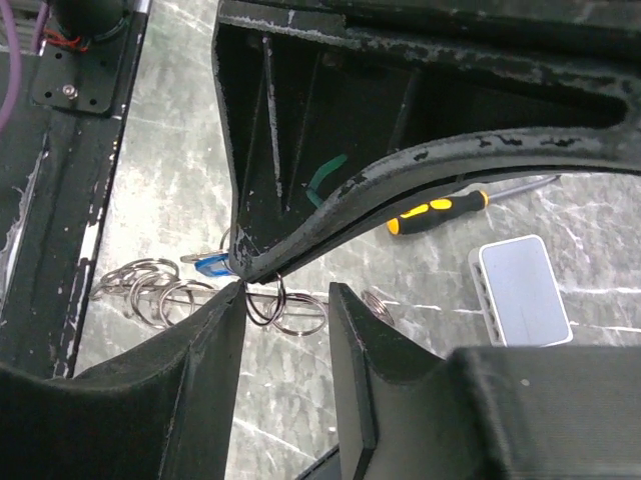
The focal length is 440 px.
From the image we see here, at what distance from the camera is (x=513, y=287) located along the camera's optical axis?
40.8cm

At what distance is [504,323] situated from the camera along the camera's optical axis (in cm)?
40.0

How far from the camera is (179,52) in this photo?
423 millimetres

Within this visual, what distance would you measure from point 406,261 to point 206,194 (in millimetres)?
199

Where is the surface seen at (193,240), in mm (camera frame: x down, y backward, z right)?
(0, -391, -115)

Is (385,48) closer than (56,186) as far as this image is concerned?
Yes

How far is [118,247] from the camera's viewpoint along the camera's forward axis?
1.243 feet

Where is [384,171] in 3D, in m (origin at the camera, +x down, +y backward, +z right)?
(-0.013, -0.081, 0.012)

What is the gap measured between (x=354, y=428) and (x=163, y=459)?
0.125ft

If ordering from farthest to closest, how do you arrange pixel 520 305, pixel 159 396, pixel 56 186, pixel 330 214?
pixel 520 305 > pixel 56 186 > pixel 330 214 > pixel 159 396

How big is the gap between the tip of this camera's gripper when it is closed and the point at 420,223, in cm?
27.5

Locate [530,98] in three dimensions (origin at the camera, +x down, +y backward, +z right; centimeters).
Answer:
(-2.2, -6.7, 3.2)

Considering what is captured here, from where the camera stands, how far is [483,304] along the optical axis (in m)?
0.417

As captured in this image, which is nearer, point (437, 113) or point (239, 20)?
point (437, 113)

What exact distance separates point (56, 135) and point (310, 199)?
37.2 cm

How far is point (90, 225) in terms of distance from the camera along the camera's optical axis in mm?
377

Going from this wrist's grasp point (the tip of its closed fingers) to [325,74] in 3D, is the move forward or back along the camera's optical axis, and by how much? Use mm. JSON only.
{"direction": "back", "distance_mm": 47}

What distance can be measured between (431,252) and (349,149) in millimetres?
342

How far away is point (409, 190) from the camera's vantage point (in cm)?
10.1

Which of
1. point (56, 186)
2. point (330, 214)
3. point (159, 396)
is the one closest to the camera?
point (159, 396)

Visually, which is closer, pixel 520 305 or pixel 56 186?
pixel 56 186

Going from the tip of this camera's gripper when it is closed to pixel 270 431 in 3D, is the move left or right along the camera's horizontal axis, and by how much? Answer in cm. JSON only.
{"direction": "left", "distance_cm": 3.1}

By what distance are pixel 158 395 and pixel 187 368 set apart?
0.054ft

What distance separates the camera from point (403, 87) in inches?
3.41

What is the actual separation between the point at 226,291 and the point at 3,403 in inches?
3.87

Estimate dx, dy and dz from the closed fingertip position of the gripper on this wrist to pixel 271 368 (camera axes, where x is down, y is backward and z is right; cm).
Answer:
(9.5, -23.2, -3.2)

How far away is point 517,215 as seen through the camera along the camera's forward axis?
1.471 ft
